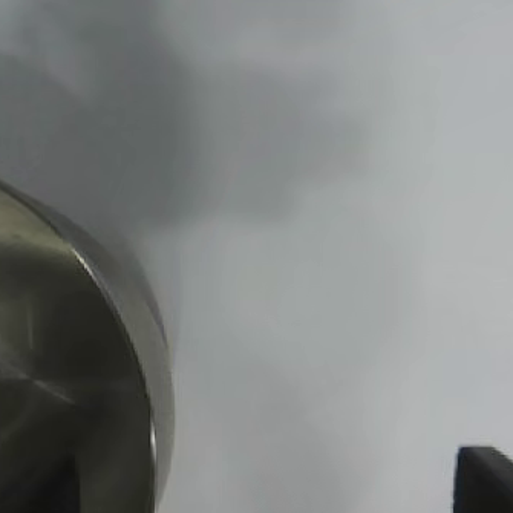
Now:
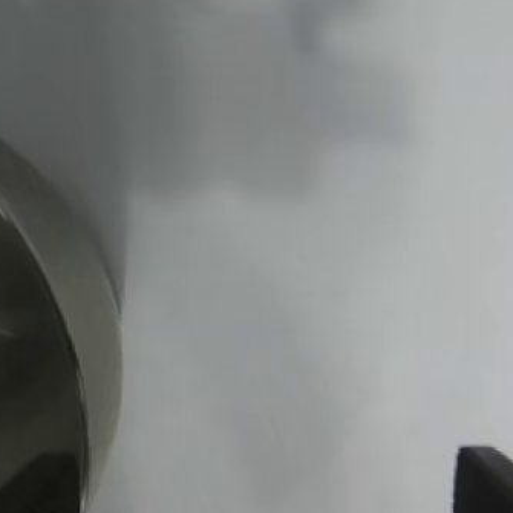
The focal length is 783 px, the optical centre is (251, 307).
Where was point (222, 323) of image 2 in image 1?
[261, 395]
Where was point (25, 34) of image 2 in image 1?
[108, 150]
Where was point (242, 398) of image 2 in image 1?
[275, 463]
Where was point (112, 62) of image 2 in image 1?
[179, 174]
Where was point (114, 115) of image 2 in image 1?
[177, 216]
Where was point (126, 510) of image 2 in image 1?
out of view
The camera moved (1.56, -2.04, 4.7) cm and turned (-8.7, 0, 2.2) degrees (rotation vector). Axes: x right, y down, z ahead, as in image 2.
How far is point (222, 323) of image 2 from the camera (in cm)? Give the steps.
Same point in image 1: (261, 395)
Lens distortion: small
Corrected for the turn = (261, 395) rotated by (8.7, 0, -2.2) degrees = (262, 275)
Disparity in y = 275 - 323 = -48 px
Pixels from centre = 275 - 307 = -32 px
Depth = (focal length × move down - pixels from centre × move ahead) / disparity = (783 × (-2.04) - (-32) × 4.7) / (-48) = (-1597.32 - (-150.4)) / (-48) = -1446.92 / (-48) = 30.1 cm
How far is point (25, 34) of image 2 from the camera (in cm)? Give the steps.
Same point in image 1: (108, 150)
Lens distortion: small
Corrected for the turn = (108, 150) rotated by (8.7, 0, -2.2) degrees = (93, 27)
Disparity in x = 93 - 25 = 68 px
Pixels from centre = 93 - 251 = -158 px
Depth = (focal length × move right - pixels from centre × move ahead) / disparity = (783 × 1.56 - (-158) × 4.7) / 68 = (1221.48 - (-742.6)) / 68 = 1964.08 / 68 = 28.9 cm
